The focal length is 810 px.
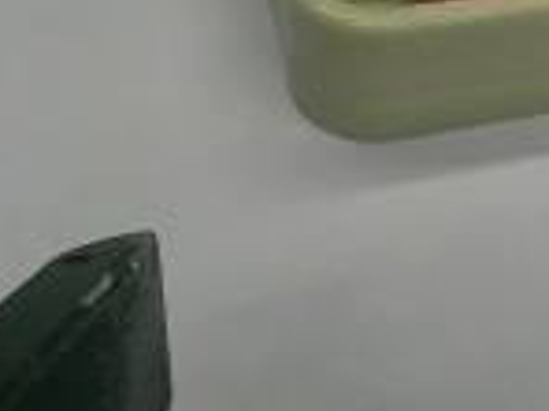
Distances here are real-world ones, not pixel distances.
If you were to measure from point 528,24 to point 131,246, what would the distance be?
4.18 inches

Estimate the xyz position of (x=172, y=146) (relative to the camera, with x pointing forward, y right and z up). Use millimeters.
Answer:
(189, -22, 13)

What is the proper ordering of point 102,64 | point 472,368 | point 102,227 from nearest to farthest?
1. point 472,368
2. point 102,227
3. point 102,64

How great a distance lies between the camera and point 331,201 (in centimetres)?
17.6

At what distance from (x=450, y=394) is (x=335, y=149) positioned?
6.3cm

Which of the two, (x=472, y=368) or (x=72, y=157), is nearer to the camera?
(x=472, y=368)

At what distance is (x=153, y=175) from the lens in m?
0.185

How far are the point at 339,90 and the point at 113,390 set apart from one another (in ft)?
0.342

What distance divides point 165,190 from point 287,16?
0.152 feet

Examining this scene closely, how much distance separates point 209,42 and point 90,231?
0.193 ft

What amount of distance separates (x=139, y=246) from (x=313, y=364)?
0.070 meters

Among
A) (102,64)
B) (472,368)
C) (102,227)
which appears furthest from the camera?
(102,64)

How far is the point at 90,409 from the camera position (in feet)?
0.266

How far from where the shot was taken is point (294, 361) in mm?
156

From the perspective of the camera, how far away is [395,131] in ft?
0.594

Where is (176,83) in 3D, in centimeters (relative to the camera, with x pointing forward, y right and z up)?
(20.0, -2.3, 2.9)

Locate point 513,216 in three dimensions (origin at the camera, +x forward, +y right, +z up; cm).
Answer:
(16.9, 5.2, -0.2)

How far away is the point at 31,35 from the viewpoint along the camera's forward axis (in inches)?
8.38

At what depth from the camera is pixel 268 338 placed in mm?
159

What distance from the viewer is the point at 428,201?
17.4 cm

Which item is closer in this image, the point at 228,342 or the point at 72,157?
the point at 228,342

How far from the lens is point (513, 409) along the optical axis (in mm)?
146

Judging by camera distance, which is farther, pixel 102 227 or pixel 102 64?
pixel 102 64
